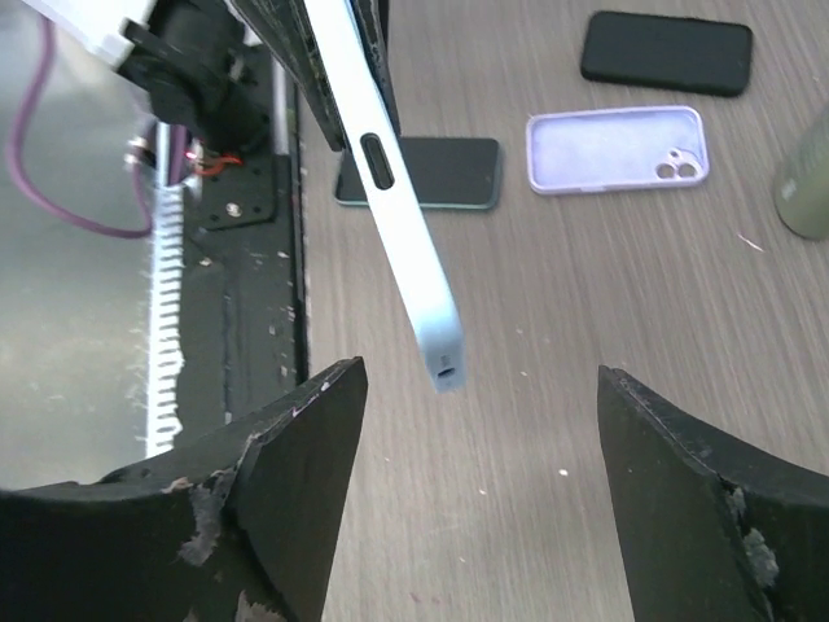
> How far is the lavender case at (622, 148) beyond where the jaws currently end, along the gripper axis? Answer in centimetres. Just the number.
34.2
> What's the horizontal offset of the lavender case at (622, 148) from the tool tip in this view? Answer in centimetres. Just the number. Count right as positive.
11.8
